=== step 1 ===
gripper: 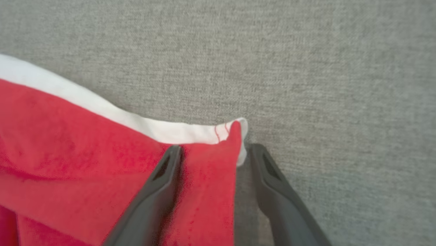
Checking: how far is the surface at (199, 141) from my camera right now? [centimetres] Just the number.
10.0
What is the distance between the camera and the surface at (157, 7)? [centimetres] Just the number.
11.6
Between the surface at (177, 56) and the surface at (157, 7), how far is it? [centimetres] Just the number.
3.2
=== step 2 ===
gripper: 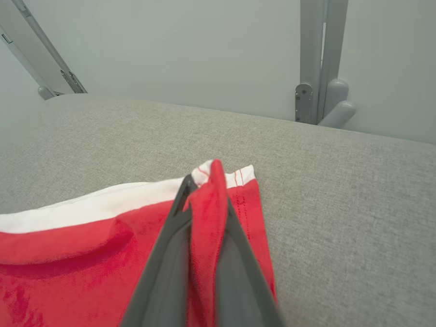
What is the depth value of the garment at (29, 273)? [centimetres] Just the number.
17.4
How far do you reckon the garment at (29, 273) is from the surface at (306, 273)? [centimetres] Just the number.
20.8
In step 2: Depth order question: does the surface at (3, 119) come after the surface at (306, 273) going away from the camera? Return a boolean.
true
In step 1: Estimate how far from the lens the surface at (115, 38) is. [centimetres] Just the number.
12.0
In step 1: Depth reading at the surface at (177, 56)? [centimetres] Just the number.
10.9
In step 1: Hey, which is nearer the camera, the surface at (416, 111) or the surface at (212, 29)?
surface at (416, 111)
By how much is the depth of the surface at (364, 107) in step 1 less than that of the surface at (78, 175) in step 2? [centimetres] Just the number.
17.2
